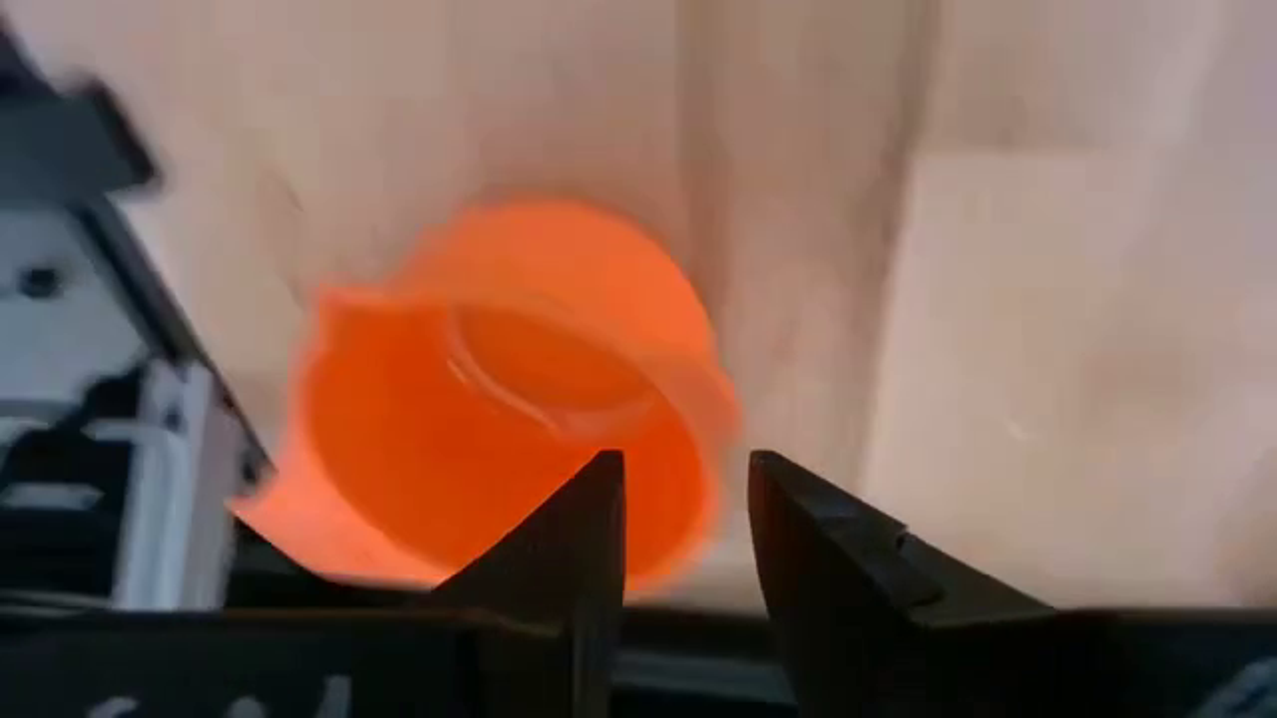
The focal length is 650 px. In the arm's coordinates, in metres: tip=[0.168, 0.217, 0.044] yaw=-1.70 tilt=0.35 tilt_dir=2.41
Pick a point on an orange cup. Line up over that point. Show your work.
Orange cup: at (521, 359)
Where the gripper would land: (702, 425)
Error right in the image ≈ -0.050 m
Error up in the image ≈ -0.020 m, ignoring height (the point only appears above the landing spot because of the viewpoint)
Image right, in the arm's axes = (cos(yaw), sin(yaw)) = (cos(-1.70), sin(-1.70)) = (-0.129, -0.992)
Image up, in the arm's axes = (-sin(yaw), cos(yaw)) = (0.992, -0.129)
Move = error right × image right + error up × image up = -0.050 × (-0.129, -0.992) + (-0.020) × (0.992, -0.129) = (-0.013, 0.052) m
Goal = tip + move = (0.168, 0.217) + (-0.013, 0.052) = (0.155, 0.269) m
Distance to move = √((-0.013)² + 0.052²) = 0.054 m
Lined up before the move (within 0.02 m)? 0.054 ≥ 0.02, so no
